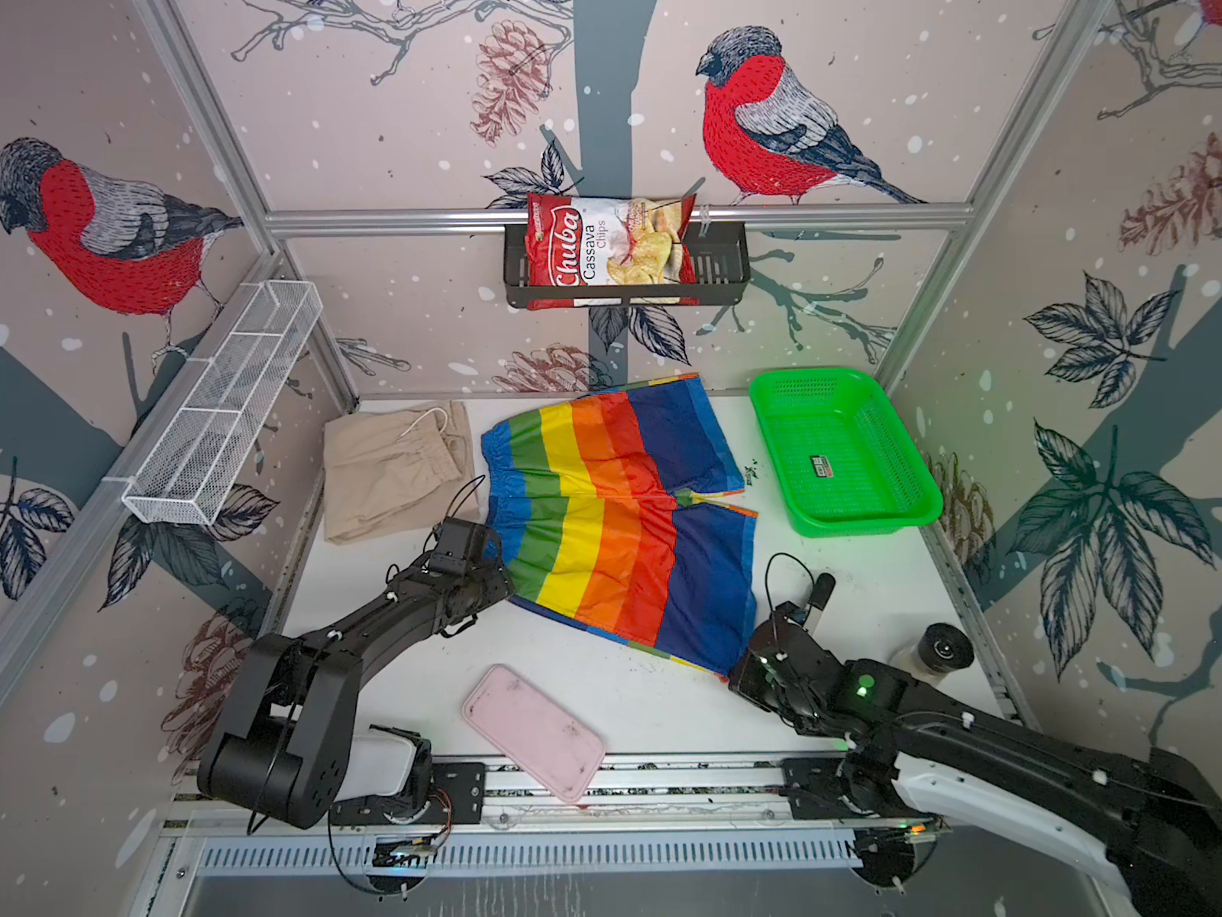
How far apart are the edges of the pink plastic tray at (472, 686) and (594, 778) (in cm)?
21.1
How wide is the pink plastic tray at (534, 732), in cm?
9.7
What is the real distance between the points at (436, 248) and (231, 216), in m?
0.33
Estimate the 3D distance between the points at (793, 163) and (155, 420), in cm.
102.1
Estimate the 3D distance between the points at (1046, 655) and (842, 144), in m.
0.85
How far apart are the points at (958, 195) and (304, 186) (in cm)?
111.4
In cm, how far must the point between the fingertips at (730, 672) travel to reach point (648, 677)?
12.4
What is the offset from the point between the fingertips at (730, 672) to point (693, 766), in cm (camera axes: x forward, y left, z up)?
-6.5, 6.9, -10.3
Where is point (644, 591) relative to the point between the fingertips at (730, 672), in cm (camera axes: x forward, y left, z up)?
9.5, 12.1, 9.8
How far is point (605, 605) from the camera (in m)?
0.90
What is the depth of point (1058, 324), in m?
0.79
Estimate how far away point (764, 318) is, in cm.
116.3
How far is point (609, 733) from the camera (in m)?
0.79
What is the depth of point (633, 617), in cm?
89.9
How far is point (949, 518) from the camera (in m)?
1.04
